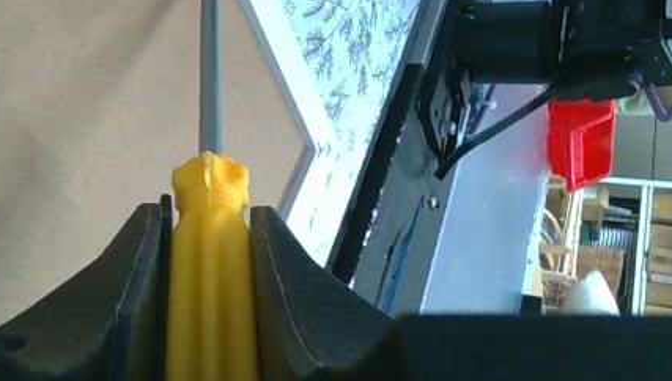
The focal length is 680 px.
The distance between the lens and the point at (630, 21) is 459 millimetres.
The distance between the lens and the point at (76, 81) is 159 millimetres.
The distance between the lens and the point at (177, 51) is 196 millimetres.
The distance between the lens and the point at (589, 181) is 1071 millimetres.
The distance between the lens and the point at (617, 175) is 4378 millimetres.
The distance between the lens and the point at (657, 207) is 4333 millimetres.
